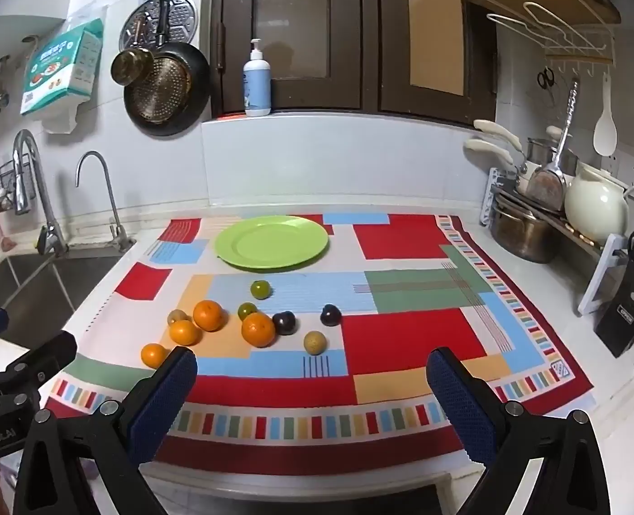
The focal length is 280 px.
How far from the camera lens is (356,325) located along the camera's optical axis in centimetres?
35.5

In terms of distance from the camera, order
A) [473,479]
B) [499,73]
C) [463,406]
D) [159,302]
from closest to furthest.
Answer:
1. [463,406]
2. [473,479]
3. [159,302]
4. [499,73]

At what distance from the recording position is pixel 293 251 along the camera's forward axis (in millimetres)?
514

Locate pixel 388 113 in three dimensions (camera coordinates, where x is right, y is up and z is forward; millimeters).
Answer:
(178, 358, 611)

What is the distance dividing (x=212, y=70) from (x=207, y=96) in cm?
9.7

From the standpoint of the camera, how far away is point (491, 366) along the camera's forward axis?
0.28 metres

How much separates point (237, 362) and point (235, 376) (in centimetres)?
2.1

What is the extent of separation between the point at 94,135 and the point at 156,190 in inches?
9.99

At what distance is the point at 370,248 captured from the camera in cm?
54.2

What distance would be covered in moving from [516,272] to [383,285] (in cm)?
31.2

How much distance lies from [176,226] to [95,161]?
32.5 cm

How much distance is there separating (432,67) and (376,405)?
2.454 feet

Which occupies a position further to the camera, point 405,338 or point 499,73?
point 499,73

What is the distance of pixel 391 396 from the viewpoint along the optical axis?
0.852ft

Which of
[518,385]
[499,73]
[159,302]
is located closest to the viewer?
[518,385]

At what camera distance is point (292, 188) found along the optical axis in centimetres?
63.3

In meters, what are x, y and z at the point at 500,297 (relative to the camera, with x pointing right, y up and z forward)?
(0.317, -0.066, 0.402)

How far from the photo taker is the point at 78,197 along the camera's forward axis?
1.897 ft

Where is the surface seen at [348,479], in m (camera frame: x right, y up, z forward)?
(0.028, -0.188, 0.180)

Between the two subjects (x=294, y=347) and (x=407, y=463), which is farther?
(x=294, y=347)

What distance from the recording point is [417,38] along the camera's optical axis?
0.51 meters

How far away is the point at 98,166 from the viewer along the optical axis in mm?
547

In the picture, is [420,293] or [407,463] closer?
[407,463]
